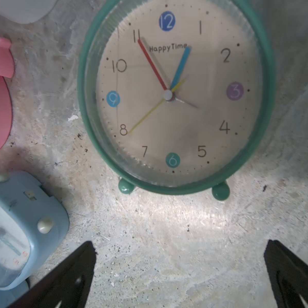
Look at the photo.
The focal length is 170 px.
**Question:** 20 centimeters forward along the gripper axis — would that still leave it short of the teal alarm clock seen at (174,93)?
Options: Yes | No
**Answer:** No

